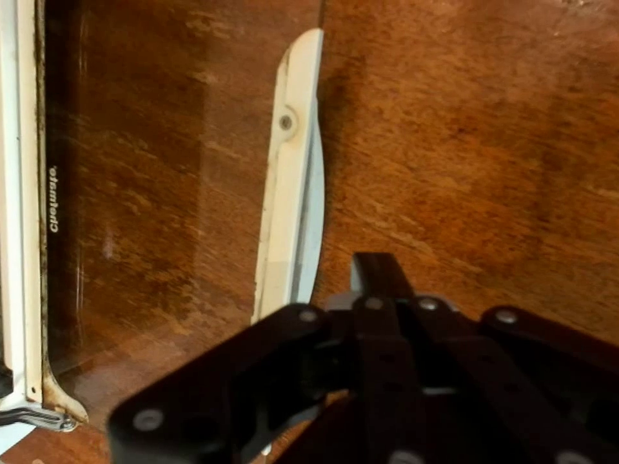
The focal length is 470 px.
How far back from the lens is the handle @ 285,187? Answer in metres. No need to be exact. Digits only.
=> 0.20
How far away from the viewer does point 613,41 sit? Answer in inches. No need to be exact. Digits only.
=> 7
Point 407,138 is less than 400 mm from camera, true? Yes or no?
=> Yes
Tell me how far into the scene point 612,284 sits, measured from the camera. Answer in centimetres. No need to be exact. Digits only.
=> 20
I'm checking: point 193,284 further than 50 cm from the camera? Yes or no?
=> No
